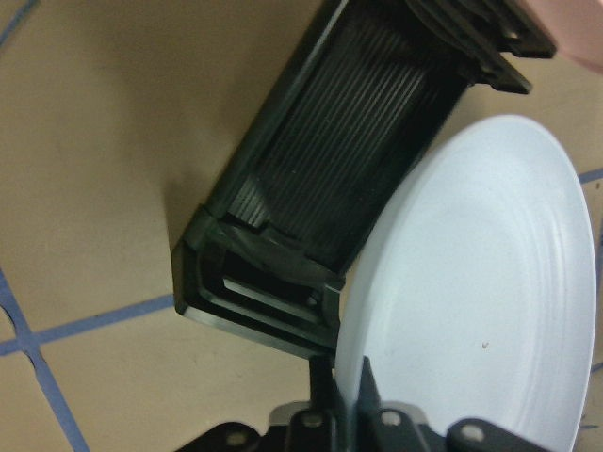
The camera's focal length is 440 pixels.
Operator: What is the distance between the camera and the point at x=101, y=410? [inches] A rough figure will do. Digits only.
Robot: 12
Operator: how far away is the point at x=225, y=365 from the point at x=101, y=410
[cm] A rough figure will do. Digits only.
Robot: 9
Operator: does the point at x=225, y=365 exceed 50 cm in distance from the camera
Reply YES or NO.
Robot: NO
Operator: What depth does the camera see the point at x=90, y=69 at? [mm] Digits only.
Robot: 256
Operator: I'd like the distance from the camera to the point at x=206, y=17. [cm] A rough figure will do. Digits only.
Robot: 26
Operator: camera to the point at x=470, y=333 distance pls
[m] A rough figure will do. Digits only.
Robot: 0.20
